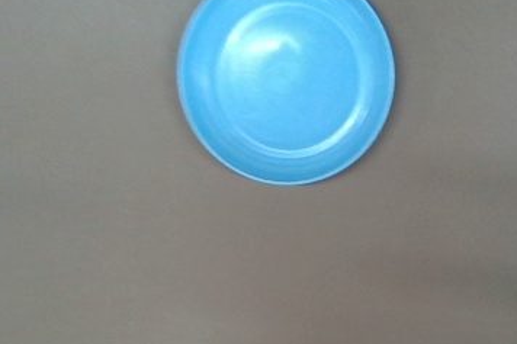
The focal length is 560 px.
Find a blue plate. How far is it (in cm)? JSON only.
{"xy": [286, 61], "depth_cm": 53.3}
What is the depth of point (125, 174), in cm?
57.1
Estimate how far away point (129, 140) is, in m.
0.562
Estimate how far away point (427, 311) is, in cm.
59.7
